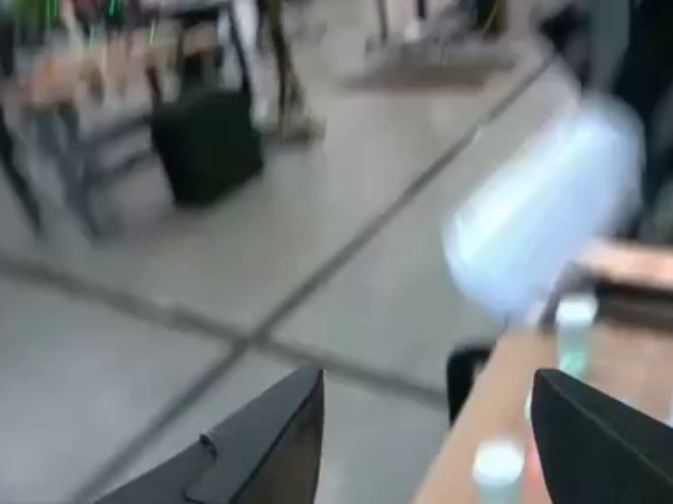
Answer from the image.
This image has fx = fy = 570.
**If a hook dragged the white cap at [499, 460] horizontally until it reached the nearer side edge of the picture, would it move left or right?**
right

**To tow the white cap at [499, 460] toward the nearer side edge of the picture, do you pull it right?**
yes

